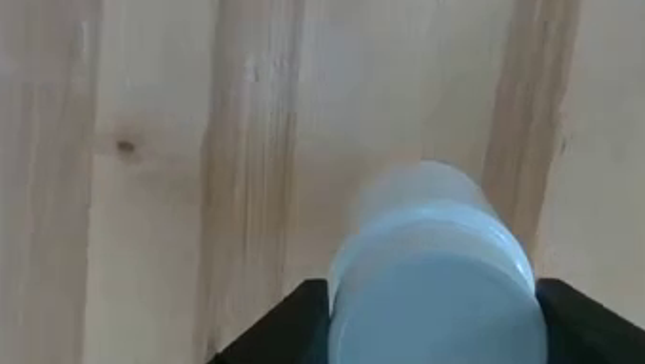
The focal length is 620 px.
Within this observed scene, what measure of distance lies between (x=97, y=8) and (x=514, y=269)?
140mm

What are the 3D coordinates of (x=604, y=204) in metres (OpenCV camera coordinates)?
(0.083, 0.007, 0.175)

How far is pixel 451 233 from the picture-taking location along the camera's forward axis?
0.100 meters

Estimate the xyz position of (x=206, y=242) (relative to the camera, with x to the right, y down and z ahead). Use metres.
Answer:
(-0.034, 0.018, 0.188)

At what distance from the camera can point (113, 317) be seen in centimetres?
19.4

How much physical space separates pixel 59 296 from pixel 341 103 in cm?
10.4

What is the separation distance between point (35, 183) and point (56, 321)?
0.042 m

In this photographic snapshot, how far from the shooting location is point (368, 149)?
179mm

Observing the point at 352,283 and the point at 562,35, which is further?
the point at 562,35

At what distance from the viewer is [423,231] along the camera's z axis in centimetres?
10.2

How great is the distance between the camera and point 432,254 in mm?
93

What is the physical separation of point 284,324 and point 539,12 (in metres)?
0.125

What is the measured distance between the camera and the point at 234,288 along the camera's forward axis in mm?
189

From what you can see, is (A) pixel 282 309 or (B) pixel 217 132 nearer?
(A) pixel 282 309

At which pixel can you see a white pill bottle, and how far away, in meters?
[434,326], 0.094 meters

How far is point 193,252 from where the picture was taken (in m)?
0.189

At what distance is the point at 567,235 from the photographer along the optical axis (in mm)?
177

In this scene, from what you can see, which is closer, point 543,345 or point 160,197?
point 543,345
